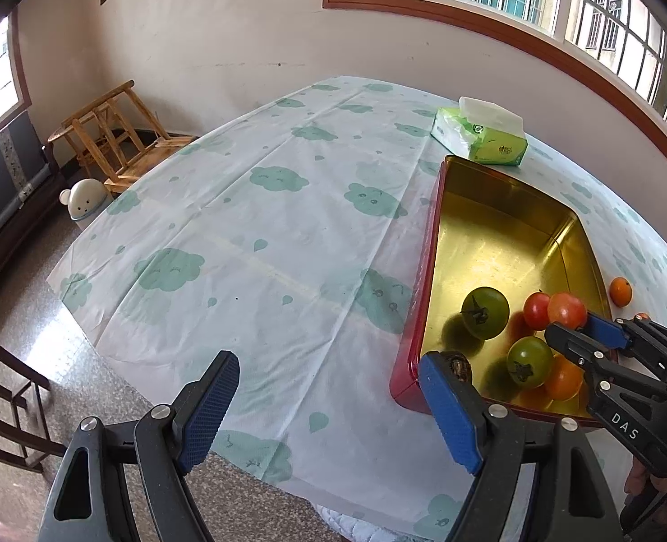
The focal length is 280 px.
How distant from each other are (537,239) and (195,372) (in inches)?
13.99

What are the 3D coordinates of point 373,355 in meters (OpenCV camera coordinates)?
(0.026, 0.055, 0.174)

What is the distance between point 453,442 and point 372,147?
13.77 inches

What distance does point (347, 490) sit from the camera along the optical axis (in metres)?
0.122

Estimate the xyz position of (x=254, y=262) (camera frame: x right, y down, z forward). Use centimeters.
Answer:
(-6.3, -0.7, 21.5)

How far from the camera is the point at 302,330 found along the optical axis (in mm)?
182

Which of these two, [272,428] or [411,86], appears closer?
[272,428]

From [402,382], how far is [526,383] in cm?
9.3

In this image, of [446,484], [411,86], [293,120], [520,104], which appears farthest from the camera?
[411,86]

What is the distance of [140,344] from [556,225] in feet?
1.409

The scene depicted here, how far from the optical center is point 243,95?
1050 millimetres

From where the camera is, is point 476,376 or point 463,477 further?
point 476,376

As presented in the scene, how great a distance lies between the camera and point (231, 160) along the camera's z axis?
31.2 centimetres

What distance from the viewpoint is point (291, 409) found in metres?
0.150

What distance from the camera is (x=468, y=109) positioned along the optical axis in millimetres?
299

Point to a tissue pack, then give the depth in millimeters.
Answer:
[481,138], 312 millimeters

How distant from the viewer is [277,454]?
13.3 cm

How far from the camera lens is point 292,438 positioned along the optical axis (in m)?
0.139
